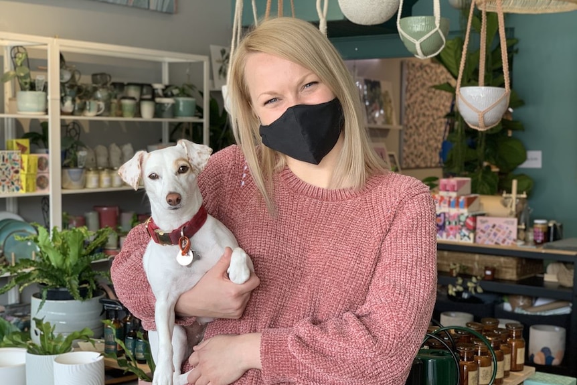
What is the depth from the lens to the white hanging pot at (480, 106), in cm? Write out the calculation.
Edge pixels: (456, 102), (509, 102)
Physical span across the line of sight ≈ 23.8 cm
Span in the image = 509 - 456 = 53 px
Focal length ≈ 730 px
Depth = focal length × physical span / span in the image = 730 × 23.8 / 53 = 327.8 cm
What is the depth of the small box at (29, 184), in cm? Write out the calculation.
Edge pixels: (28, 173), (28, 192)
Physical span across the line of sight ≈ 11.4 cm
Span in the image = 192 - 173 = 19 px
Depth = focal length × physical span / span in the image = 730 × 11.4 / 19 = 438.0 cm
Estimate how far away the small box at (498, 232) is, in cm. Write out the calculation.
Edge pixels: (475, 230), (517, 230)
Physical span across the line of sight ≈ 23.8 cm
Span in the image = 517 - 475 = 42 px
Depth = focal length × physical span / span in the image = 730 × 23.8 / 42 = 413.7 cm
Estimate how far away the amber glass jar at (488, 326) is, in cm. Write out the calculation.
Edge pixels: (480, 322), (499, 322)
Physical span across the line of sight ≈ 6.0 cm
Span in the image = 499 - 480 = 19 px
Depth = focal length × physical span / span in the image = 730 × 6.0 / 19 = 230.5 cm
